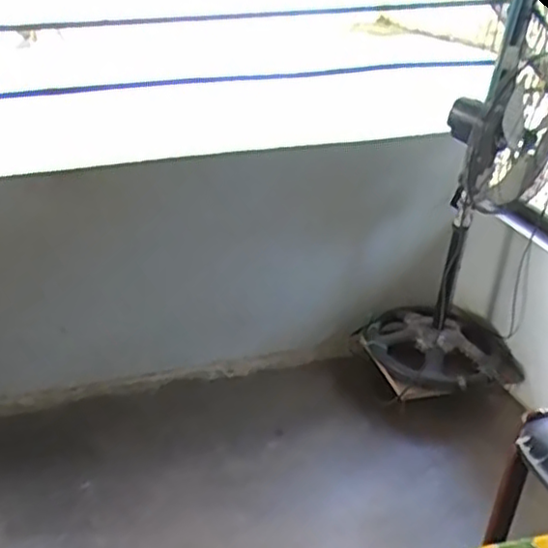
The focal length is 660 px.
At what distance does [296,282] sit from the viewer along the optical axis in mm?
2167

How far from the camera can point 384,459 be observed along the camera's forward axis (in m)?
1.798

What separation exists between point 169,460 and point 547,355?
111.5 centimetres

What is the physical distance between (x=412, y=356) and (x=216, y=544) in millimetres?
789

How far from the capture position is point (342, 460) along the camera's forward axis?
1.792 metres

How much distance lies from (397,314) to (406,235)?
0.262 meters

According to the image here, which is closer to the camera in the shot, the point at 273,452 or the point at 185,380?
the point at 273,452

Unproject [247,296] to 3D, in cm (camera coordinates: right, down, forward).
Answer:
(-8.3, 7.0, 210.5)

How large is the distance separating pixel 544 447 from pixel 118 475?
3.331 ft

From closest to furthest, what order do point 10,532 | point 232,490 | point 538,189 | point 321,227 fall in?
1. point 10,532
2. point 232,490
3. point 538,189
4. point 321,227

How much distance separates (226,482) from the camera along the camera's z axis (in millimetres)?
1730

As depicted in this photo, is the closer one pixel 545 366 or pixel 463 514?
pixel 463 514

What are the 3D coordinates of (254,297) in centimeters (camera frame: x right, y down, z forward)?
(-6.2, 7.4, 211.7)

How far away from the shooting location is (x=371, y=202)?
211.2 centimetres

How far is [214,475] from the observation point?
1744 millimetres

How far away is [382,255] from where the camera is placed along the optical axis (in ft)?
7.230

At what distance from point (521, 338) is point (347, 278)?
0.570 meters

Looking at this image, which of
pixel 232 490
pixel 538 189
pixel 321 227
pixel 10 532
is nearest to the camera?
pixel 10 532

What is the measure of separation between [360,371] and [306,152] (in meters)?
0.695

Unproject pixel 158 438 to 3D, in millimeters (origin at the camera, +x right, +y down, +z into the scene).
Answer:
(-318, 450, 1815)

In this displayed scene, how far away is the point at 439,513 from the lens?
1694 mm

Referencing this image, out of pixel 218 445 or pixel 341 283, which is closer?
pixel 218 445

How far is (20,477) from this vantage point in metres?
1.669
